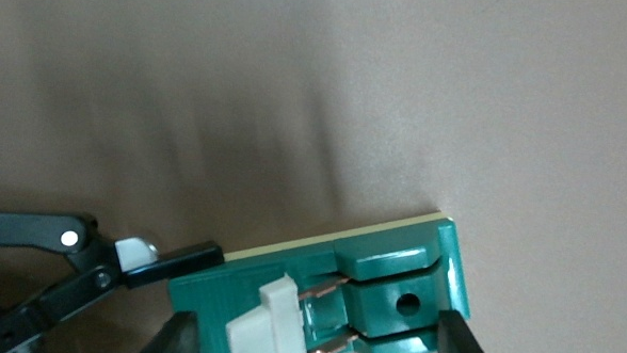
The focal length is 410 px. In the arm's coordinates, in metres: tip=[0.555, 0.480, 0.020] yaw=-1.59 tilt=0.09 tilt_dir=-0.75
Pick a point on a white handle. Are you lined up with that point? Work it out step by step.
White handle: at (267, 335)
Where the gripper would land: (316, 325)
Offset right in the image ≈ -0.017 m
Offset up in the image ≈ 0.007 m (measured in the arm's xy plane; from this camera angle, the point appears below the landing spot)
Image right, in the arm's axes = (cos(yaw), sin(yaw)) = (cos(-1.59), sin(-1.59)) = (-0.019, -1.000)
Image up, in the arm's axes = (-sin(yaw), cos(yaw)) = (1.000, -0.019)
Move = offset right × image right + offset up × image up = -0.017 × (-0.019, -1.000) + 0.007 × (1.000, -0.019) = (0.007, 0.017) m
Goal = tip + move = (0.555, 0.480) + (0.007, 0.017) = (0.562, 0.497) m
Distance to move = √(0.007² + 0.017²) = 0.018 m
Lined up (within 0.02 m)? 0.018 < 0.02, so yes
